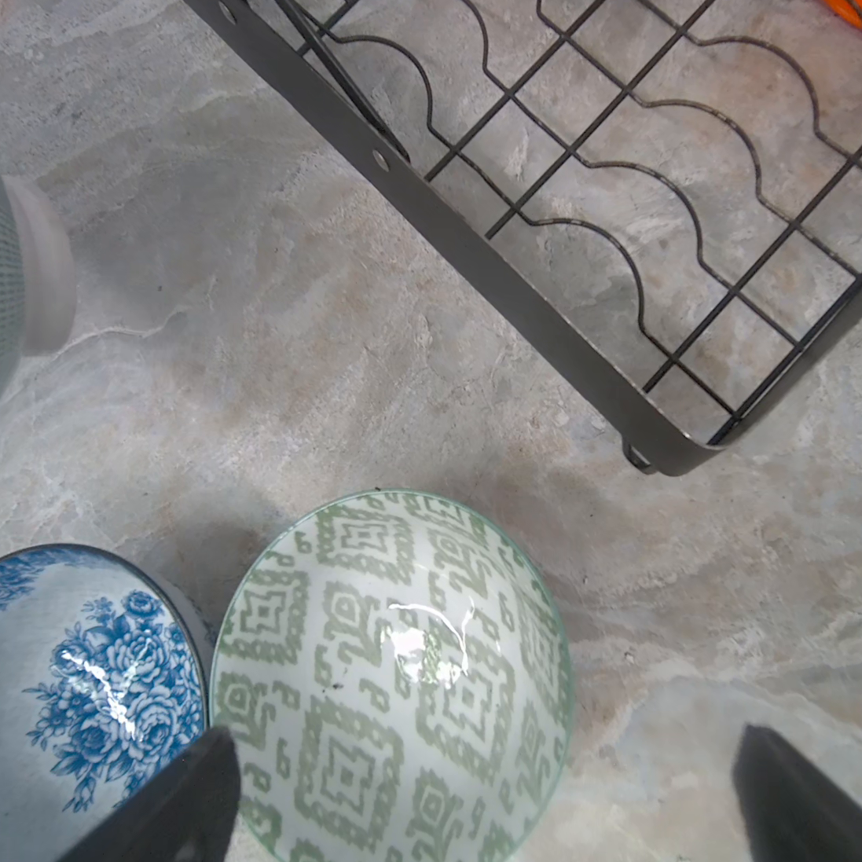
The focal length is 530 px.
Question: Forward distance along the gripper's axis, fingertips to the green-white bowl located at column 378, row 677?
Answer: roughly 90 mm

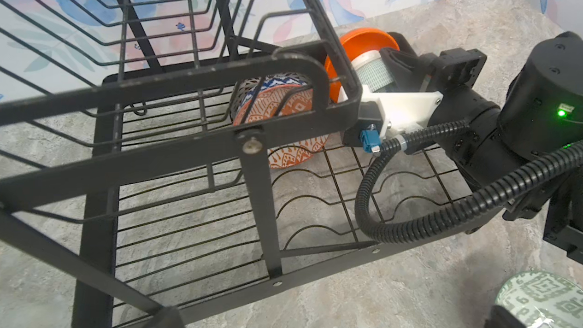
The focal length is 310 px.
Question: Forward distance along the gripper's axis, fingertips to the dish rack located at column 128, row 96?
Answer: roughly 33 mm

